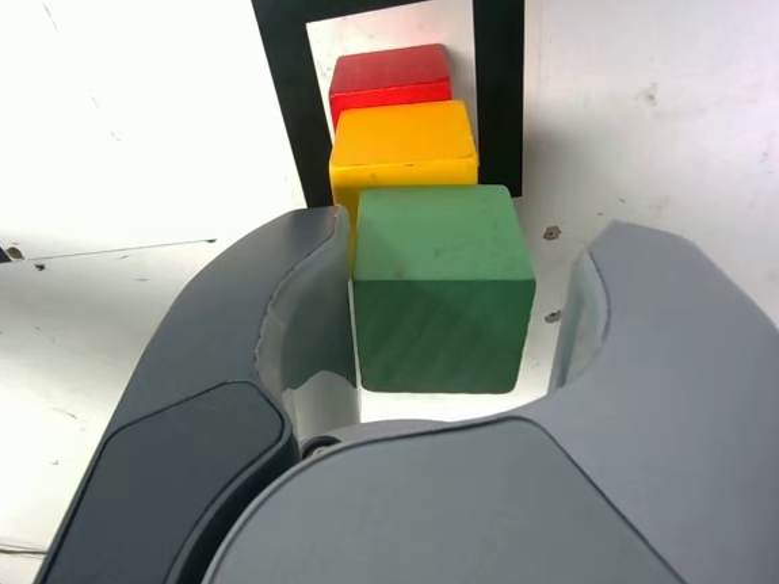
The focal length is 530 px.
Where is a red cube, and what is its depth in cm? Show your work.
Position in the image: (407, 76)
Edge pixels: (329, 94), (446, 66)
Apparent size = sqrt((446 - 329)^2 + (94 - 66)^2) = 120 px
Physical size ≈ 4.1 cm
Distance from the camera = focal length * physical size / apparent size = 530 * 4.1 / 120 = 18.1 cm
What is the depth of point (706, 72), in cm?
19.8
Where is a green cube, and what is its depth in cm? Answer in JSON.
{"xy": [443, 267], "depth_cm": 11.3}
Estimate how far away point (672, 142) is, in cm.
21.6
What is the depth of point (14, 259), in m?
0.29
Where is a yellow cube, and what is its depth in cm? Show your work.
Position in the image: (404, 144)
Edge pixels: (332, 188), (476, 150)
Apparent size = sqrt((476 - 332)^2 + (188 - 150)^2) = 149 px
Physical size ≈ 4.0 cm
Distance from the camera = focal length * physical size / apparent size = 530 * 4.0 / 149 = 14.2 cm
